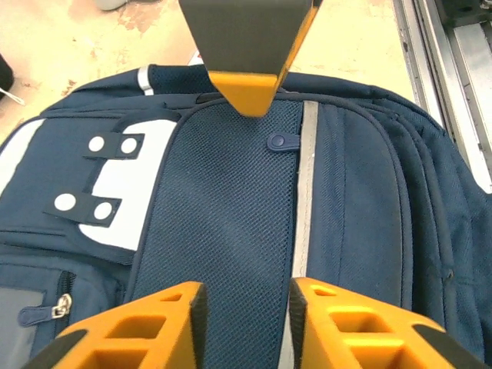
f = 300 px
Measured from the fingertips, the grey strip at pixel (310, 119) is 13.1 centimetres away.
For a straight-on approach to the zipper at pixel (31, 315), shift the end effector 14.7 centimetres left and 10.0 centimetres down.
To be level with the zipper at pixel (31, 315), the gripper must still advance 7.3 centimetres.
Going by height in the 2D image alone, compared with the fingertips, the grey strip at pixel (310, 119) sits higher.
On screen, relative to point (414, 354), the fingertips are higher.
